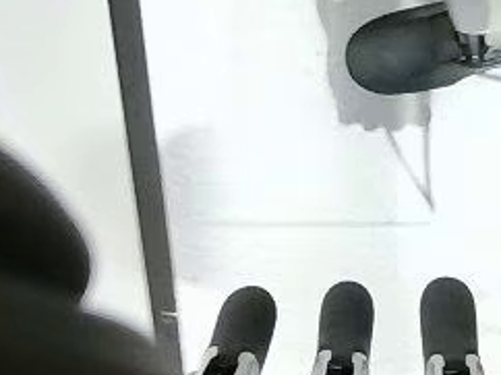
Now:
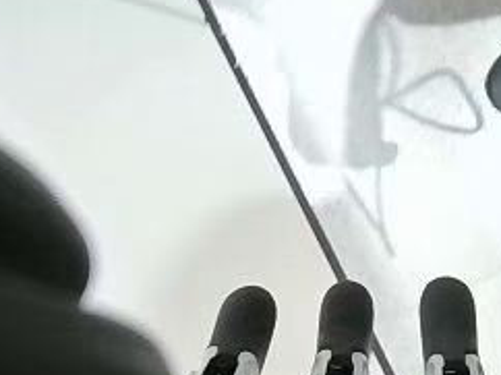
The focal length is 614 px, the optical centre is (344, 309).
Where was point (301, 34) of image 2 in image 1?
out of view
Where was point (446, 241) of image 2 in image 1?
[266, 177]
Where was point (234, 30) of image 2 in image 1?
out of view
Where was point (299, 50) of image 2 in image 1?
out of view
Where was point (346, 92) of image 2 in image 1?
out of view
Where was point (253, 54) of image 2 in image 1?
out of view
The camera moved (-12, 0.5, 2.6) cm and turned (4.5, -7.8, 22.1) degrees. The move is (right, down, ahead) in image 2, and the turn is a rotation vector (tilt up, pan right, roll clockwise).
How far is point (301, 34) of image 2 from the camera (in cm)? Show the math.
In image 1: out of view, so can't triangulate
Depth ≈ 54.1 cm
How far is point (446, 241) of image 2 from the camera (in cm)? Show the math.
In image 1: (266, 177)
Lens distortion: small
With the camera's turn undone = (266, 177) rotated by (-4.5, 7.8, -22.1) degrees = (315, 249)
Disparity in x = 315 - 446 = -131 px
Pixels from centre = 315 - 344 = -29 px
Depth = (focal length · move right - pixels from centre · move ahead) / disparity = (614 · (-12) - (-29) · 2.6) / (-131) = (-7368 - (-75.4)) / (-131) = -7292.6 / (-131) = 55.7 cm
